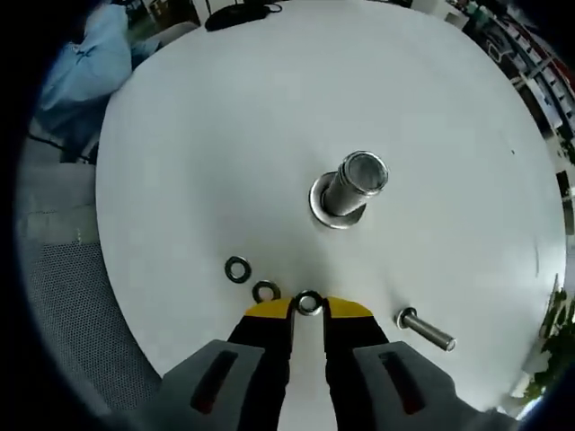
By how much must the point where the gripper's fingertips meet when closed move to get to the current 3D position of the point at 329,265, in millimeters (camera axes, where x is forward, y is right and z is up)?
(-2, 8, 20)

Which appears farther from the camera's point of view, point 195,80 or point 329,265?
point 195,80

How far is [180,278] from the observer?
122mm

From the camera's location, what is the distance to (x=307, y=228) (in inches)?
5.08

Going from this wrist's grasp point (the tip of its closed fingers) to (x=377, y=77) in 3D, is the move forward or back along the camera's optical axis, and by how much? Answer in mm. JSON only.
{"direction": "forward", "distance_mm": 25}

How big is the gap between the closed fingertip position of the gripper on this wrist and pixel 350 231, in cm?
4.9

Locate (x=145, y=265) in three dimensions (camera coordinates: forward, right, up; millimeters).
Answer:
(122, -140, -46)

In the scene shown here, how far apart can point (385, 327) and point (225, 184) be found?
167 millimetres

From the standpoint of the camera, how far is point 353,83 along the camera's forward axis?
150 millimetres

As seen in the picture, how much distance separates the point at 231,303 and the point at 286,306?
0.169 ft

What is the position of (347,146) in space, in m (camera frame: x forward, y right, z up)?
(0.138, 0.036, 0.053)

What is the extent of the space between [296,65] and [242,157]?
0.398ft

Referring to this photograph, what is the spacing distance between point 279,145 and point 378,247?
10.5 centimetres

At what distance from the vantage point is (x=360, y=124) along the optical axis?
0.465 feet

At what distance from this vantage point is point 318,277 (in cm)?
12.4

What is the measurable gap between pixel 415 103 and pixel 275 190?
6.81 inches

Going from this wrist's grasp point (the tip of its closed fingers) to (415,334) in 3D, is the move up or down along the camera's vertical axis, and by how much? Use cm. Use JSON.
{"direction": "down", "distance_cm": 4.9}

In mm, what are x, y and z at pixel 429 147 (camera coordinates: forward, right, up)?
(141, 120, 62)

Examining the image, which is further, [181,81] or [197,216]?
[181,81]

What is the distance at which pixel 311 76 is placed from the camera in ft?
0.49

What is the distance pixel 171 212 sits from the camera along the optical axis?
0.425 feet

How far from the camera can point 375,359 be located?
4.8cm

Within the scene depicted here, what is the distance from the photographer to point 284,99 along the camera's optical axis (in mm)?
145

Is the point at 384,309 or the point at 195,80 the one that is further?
the point at 195,80

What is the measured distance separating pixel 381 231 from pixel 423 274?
0.05 metres
